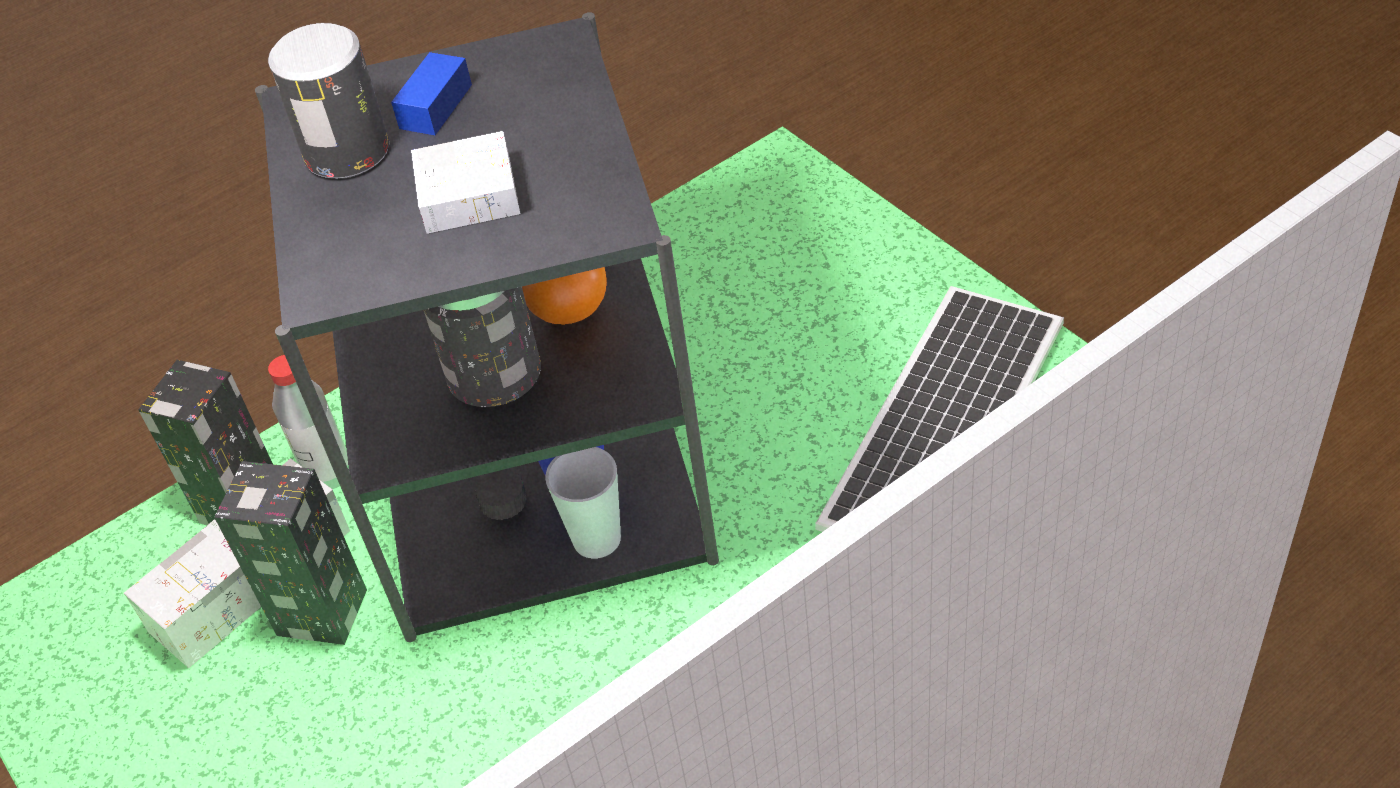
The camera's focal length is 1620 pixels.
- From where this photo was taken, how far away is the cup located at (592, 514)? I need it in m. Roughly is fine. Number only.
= 1.5
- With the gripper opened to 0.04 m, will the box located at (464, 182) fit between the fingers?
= No.
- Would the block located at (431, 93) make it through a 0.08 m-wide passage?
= Yes.
